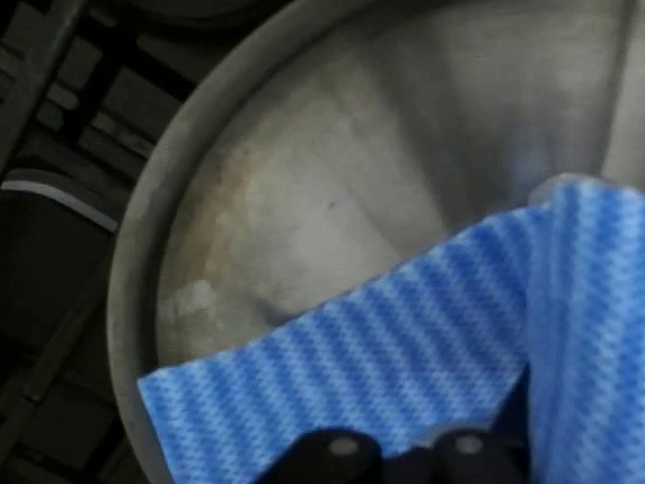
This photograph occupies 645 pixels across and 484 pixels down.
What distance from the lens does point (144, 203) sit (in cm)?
19.1

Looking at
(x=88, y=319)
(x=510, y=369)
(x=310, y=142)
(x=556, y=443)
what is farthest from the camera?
(x=88, y=319)

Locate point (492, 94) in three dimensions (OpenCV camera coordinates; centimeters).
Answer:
(3.7, -3.2, 17.9)

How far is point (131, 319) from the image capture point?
0.642 ft

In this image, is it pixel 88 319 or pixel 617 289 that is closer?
pixel 617 289

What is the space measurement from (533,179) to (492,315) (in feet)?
0.13

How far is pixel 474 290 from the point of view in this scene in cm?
15.8

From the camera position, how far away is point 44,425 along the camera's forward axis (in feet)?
1.30

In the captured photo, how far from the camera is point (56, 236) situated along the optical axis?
14.09 inches

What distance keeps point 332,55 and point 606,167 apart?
0.06 meters

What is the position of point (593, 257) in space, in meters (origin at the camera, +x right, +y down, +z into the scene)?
(0.043, 0.002, 0.128)

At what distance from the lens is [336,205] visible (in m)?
0.19

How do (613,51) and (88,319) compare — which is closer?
(613,51)

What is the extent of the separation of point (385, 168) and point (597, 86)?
0.05 m

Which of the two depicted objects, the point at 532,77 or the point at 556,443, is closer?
the point at 556,443

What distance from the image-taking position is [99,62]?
34.3cm

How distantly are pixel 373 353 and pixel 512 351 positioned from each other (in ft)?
0.09

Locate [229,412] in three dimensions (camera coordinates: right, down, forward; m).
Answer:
(-0.018, 0.034, 0.167)

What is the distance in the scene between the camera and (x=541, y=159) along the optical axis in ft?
0.59

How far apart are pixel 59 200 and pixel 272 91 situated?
0.629 ft

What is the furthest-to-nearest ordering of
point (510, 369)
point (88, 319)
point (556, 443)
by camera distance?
1. point (88, 319)
2. point (510, 369)
3. point (556, 443)

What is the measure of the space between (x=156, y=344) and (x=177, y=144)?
4.8 centimetres

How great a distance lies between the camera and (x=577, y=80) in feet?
0.58
